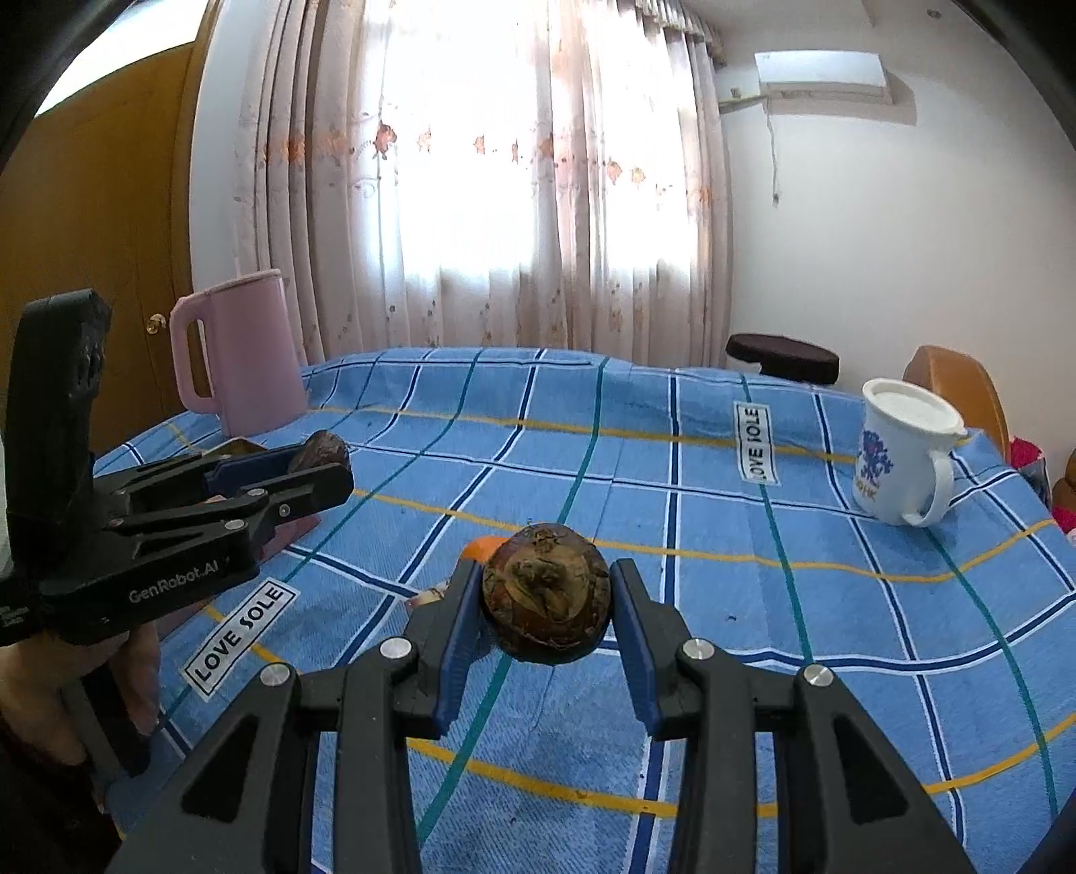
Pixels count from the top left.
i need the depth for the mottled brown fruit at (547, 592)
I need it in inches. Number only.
4.1
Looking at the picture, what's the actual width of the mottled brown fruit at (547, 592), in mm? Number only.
35
